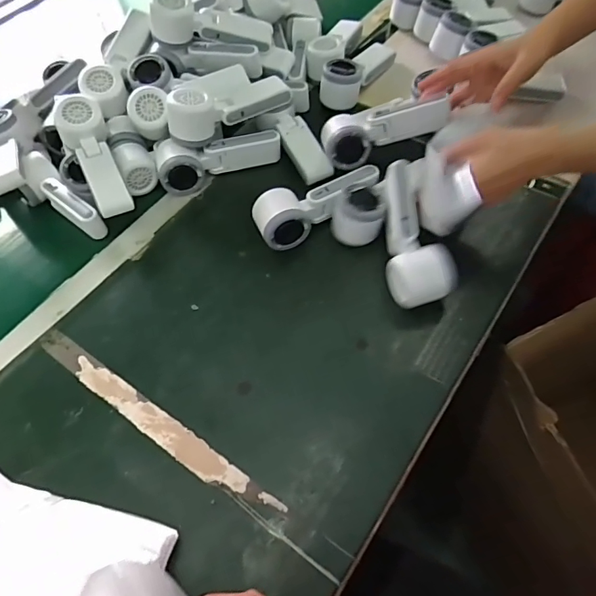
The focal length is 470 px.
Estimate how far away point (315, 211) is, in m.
0.54
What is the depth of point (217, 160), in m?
0.61
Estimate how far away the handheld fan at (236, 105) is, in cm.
61.4
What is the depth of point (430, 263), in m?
0.49
